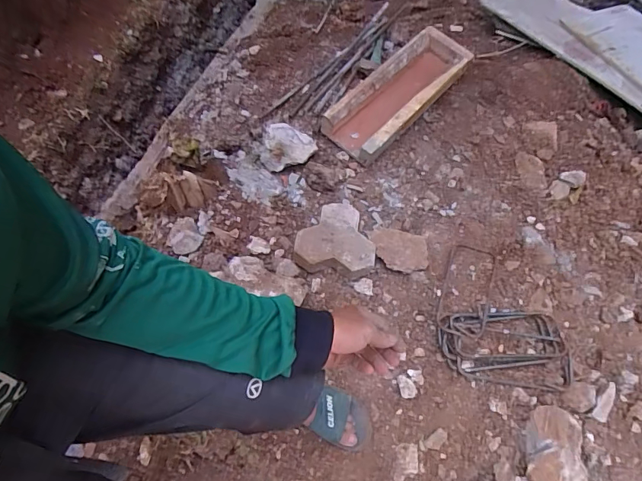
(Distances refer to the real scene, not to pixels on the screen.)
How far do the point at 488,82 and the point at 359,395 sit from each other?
3.381 ft

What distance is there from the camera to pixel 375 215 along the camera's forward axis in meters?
1.190

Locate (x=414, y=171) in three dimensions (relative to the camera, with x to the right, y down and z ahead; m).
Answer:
(0.267, -0.196, 1.255)

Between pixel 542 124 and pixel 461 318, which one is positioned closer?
pixel 461 318

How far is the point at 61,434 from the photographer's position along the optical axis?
1.535 feet

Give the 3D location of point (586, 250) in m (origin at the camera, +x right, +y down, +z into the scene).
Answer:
(0.664, 0.024, 1.107)

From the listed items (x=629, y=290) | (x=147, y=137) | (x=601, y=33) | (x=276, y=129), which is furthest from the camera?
(x=147, y=137)

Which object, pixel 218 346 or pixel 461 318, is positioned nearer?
pixel 218 346

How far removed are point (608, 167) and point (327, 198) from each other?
78.5 cm

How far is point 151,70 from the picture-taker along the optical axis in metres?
1.864

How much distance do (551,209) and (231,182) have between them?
850mm

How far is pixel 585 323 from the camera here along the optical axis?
103.2 cm

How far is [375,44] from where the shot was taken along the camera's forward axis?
149.3 centimetres

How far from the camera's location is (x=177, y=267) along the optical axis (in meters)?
0.437

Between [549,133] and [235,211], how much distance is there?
2.981ft

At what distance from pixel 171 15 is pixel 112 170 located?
30.29 inches

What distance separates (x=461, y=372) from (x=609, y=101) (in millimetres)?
960

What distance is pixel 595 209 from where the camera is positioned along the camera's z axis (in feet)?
3.812

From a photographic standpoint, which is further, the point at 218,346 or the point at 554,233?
the point at 554,233

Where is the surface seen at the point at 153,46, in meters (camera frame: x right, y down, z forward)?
(-0.701, -0.814, 1.826)

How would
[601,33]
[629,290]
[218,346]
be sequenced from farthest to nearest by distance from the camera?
[601,33], [629,290], [218,346]

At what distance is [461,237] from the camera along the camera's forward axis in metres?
1.139

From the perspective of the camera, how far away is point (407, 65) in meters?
1.358
